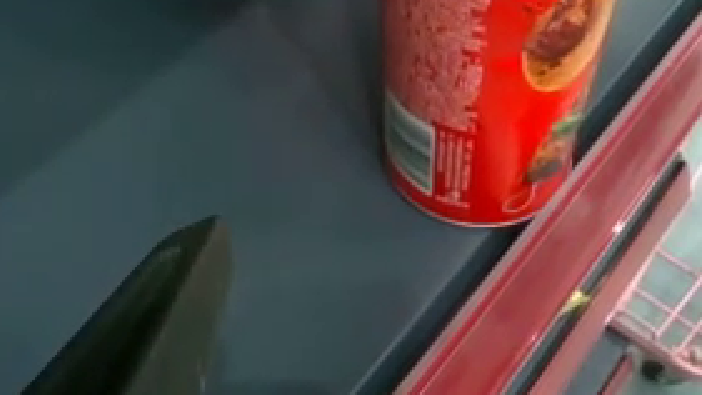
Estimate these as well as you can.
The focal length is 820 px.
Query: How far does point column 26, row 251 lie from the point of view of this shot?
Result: 0.271 meters
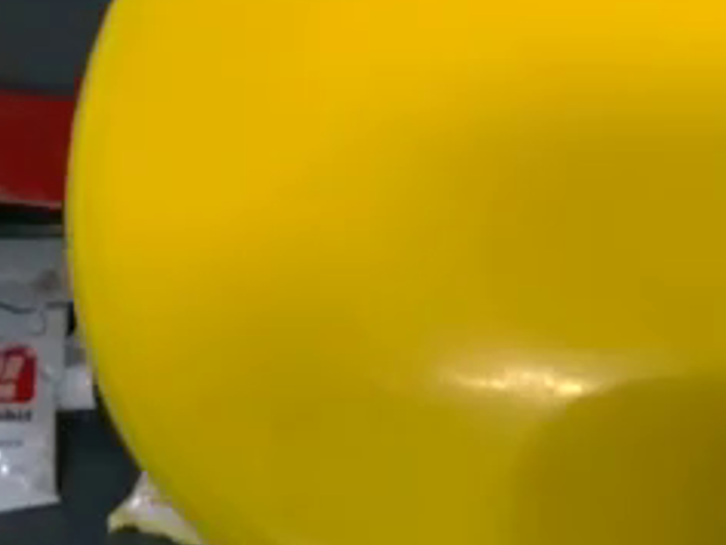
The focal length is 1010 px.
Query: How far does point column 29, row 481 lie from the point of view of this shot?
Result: 0.728 meters
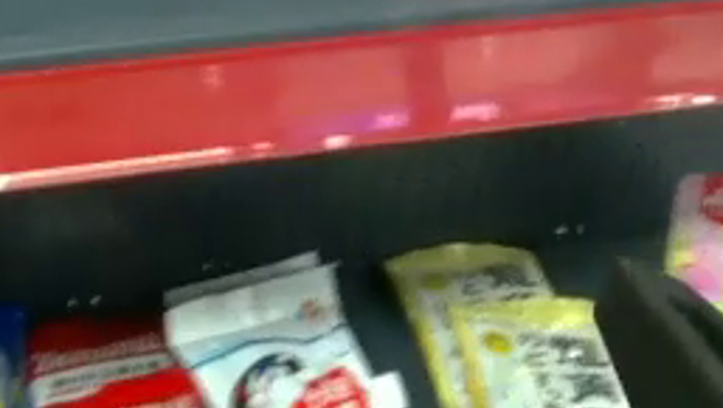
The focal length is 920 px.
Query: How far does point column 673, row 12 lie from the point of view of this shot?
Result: 0.377 meters
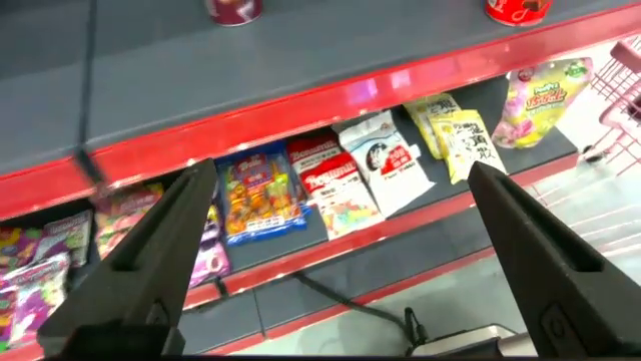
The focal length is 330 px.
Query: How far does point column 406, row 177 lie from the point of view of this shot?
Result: 0.706 meters
